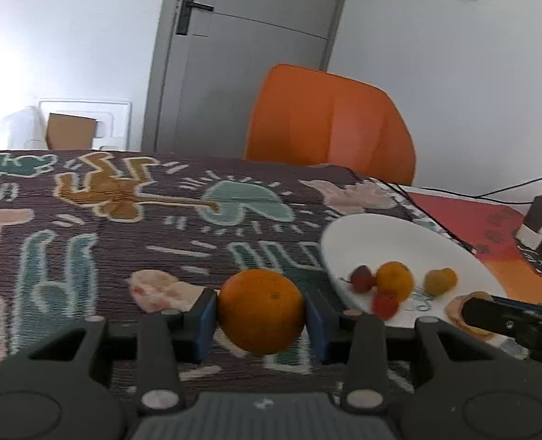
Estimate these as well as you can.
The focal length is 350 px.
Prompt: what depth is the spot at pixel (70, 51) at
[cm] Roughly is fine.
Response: Around 126 centimetres.

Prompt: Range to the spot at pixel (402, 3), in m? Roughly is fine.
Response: Around 1.16 metres.

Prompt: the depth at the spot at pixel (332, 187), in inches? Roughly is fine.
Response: Around 20 inches.

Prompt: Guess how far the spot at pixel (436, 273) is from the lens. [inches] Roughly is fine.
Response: Around 13 inches.

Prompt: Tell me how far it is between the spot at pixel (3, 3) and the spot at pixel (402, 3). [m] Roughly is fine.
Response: Around 1.77 metres.

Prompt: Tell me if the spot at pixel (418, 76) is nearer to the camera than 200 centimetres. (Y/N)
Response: Y.

